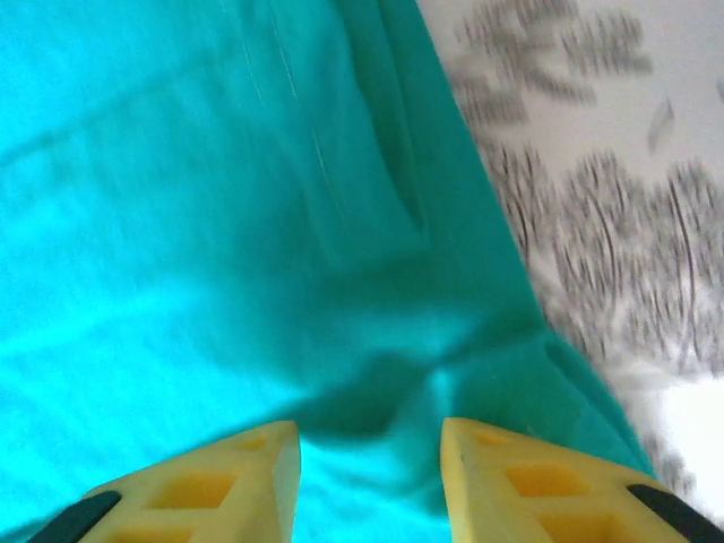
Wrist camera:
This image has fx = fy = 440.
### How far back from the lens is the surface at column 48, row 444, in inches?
I'd estimate 4.8 inches.

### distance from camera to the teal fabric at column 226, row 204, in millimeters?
Looks like 95 millimeters.

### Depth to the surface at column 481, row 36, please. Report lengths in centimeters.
Close to 7.9 centimeters.

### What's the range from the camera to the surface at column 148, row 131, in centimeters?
The depth is 9.2 centimeters.

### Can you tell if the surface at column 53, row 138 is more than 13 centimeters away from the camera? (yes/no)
No

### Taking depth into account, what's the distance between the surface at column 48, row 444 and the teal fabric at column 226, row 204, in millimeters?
approx 91 millimeters

